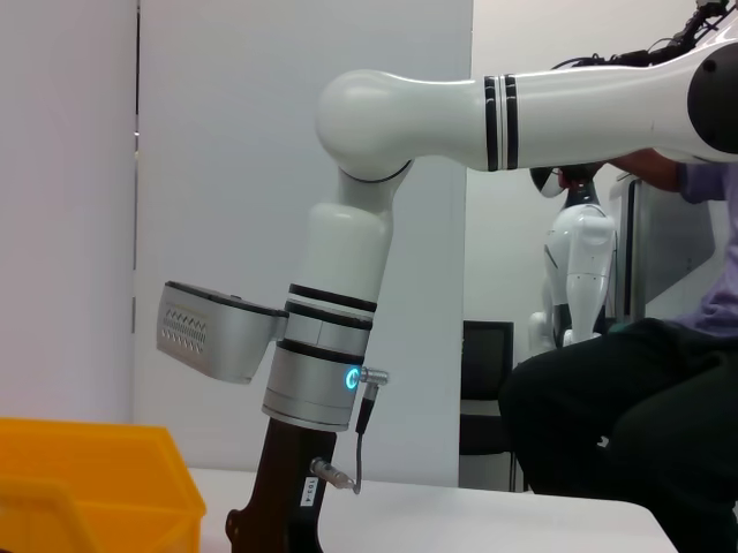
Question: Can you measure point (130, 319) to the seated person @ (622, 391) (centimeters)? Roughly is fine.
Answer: In the real scene, point (130, 319) and the seated person @ (622, 391) are separated by 81 cm, point to point.

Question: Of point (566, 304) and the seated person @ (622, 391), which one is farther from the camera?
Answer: Comparing how far the seated person @ (622, 391) and point (566, 304) are from the camera, the farther is point (566, 304).

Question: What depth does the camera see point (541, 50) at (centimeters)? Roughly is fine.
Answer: The depth of point (541, 50) is 279 cm.

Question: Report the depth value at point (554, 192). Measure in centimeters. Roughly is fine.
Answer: From where the picture was taken, point (554, 192) is about 213 cm away.

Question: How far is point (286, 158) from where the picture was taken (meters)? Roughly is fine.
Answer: The distance between the lens and point (286, 158) is 0.83 m.

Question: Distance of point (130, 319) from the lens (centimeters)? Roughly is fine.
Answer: Point (130, 319) appears at a camera distance of 86 cm.

